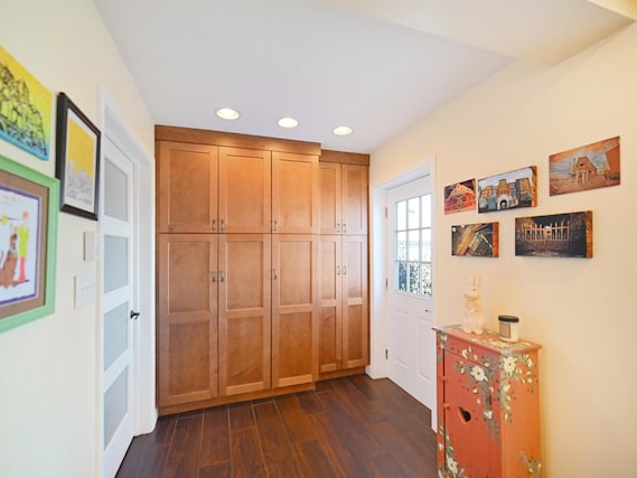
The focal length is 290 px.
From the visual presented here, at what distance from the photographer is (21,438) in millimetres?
741

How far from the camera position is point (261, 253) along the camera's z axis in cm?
262

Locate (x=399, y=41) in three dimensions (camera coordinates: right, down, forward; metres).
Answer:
(0.39, -0.97, 1.43)

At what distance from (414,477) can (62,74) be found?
258 centimetres

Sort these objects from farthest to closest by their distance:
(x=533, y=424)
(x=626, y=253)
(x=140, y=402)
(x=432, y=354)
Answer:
1. (x=432, y=354)
2. (x=140, y=402)
3. (x=533, y=424)
4. (x=626, y=253)

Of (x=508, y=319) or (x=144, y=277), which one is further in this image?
(x=144, y=277)

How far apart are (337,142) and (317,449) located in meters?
2.55

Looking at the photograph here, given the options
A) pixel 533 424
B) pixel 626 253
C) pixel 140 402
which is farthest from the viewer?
pixel 140 402

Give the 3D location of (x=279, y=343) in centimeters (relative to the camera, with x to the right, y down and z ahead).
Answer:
(-37, 97, 266)

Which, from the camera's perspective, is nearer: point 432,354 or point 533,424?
point 533,424

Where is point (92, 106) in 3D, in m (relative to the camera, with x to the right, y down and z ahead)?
(-0.94, -0.55, 1.15)

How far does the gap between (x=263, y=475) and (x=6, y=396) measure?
1.55 metres

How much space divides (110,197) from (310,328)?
196 cm

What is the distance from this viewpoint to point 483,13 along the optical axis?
1.12 m

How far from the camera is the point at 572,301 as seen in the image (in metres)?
1.37

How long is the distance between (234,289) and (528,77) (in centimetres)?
248

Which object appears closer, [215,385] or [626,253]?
[626,253]

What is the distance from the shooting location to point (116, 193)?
1.80 metres

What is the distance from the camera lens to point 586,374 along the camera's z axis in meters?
1.32

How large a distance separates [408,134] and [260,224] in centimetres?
153

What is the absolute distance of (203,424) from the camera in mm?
2230

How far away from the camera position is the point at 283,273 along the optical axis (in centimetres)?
269

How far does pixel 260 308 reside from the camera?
2.60 m
